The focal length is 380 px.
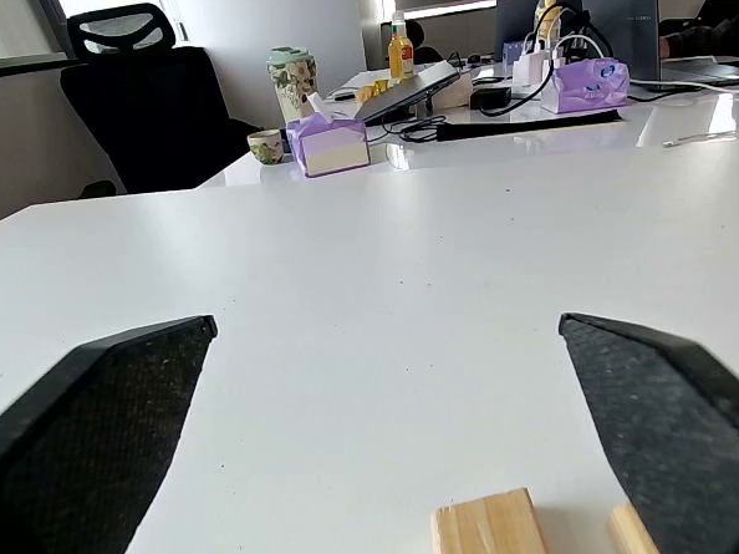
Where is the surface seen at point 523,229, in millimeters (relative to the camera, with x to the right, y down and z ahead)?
(151, -46, 370)

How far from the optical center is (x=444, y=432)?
0.616 ft

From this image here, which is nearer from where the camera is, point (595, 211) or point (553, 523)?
point (553, 523)

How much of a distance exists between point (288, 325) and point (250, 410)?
0.273ft

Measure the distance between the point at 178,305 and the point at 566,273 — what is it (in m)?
0.327

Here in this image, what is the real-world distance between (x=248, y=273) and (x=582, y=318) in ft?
1.088

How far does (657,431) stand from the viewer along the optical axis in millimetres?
63

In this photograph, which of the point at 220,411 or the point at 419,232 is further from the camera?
the point at 419,232

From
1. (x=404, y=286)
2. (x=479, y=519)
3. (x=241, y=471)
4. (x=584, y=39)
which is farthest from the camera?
(x=584, y=39)

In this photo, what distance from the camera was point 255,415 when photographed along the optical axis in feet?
0.690

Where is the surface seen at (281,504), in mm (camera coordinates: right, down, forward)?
(-39, 101, 162)

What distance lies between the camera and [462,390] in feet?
0.693

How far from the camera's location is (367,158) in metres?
0.645

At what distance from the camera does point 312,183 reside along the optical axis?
2.030 ft

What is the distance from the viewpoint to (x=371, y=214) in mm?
458

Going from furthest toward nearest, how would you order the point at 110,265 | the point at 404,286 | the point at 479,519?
the point at 110,265 → the point at 404,286 → the point at 479,519

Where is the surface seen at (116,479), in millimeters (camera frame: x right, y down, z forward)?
(-43, 34, 62)

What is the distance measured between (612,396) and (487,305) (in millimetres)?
206

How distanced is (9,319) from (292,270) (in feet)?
0.839

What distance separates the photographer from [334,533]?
149 millimetres

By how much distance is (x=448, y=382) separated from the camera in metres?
0.217

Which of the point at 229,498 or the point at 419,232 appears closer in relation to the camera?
the point at 229,498

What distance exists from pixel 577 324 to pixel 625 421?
0.080 ft
